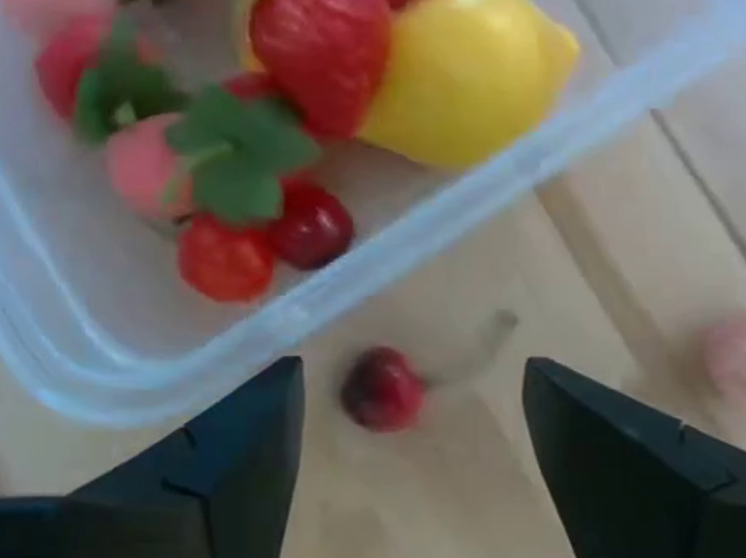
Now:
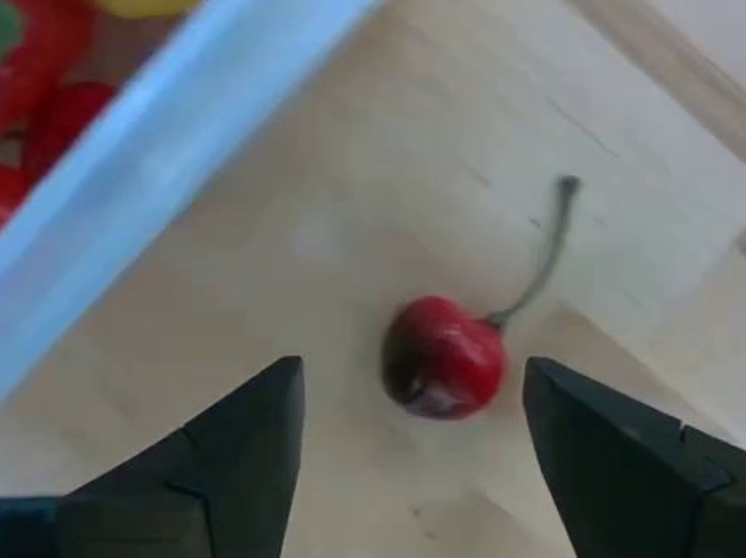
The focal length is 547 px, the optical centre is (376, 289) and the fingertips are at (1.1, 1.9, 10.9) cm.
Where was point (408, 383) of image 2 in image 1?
[355, 402]
